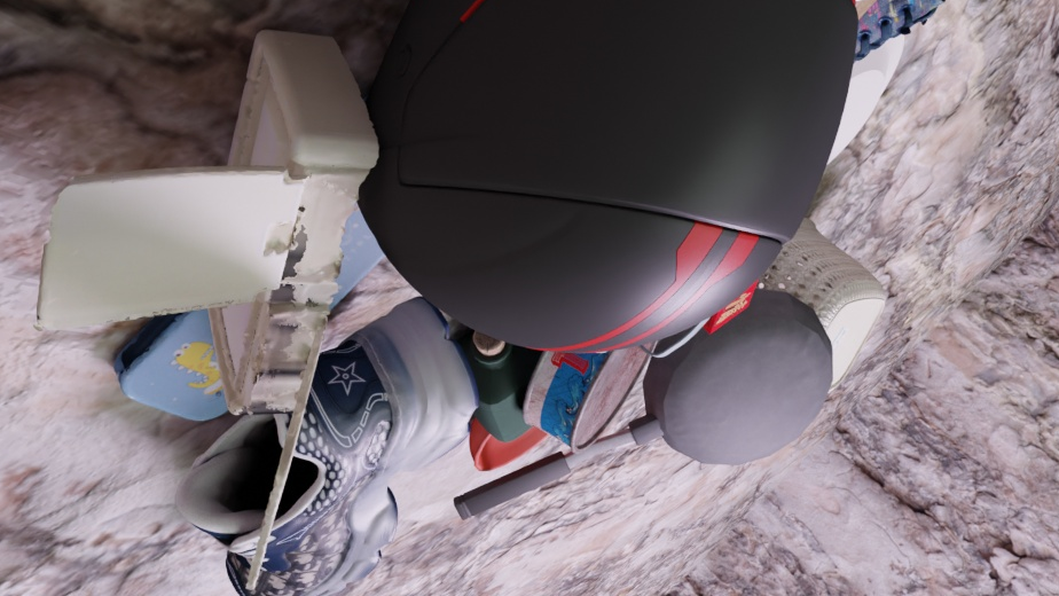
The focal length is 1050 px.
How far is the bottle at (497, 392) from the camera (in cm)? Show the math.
Edge pixels: (497, 340), (498, 440)
True size ≈ 7.3 cm
Size in pixels = sqrt((498 - 497)^2 + (440 - 340)^2) = 100 px
Distance = focal length * true size / size in pixels = 1050 * 7.3 / 100 = 76.7 cm
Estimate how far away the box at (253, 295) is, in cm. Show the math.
Edge pixels: (373, 133), (249, 588)
True size ≈ 17.9 cm
Size in pixels = sqrt((373 - 249)^2 + (588 - 133)^2) = 472 px
Distance = focal length * true size / size in pixels = 1050 * 17.9 / 472 = 39.8 cm
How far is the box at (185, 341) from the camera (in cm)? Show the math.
Edge pixels: (121, 391), (383, 253)
True size ≈ 14.7 cm
Size in pixels = sqrt((383 - 121)^2 + (391 - 253)^2) = 296 px
Distance = focal length * true size / size in pixels = 1050 * 14.7 / 296 = 52.1 cm
